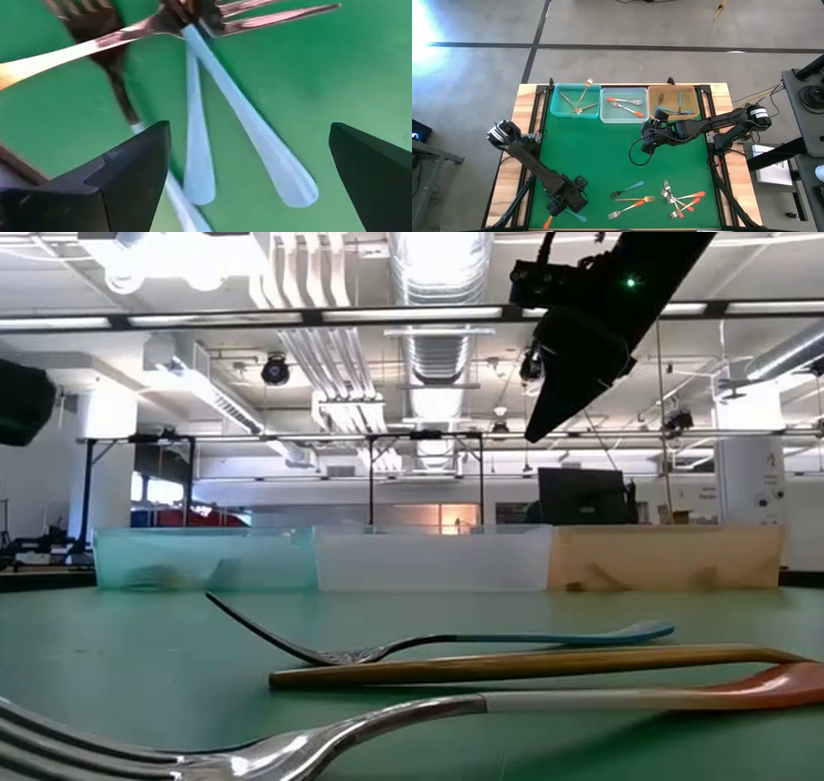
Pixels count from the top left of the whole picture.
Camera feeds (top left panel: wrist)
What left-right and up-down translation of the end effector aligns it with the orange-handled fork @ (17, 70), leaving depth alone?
Approximately 4.8 in left and 0.6 in up.

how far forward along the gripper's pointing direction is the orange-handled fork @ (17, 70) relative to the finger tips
1.5 in more.

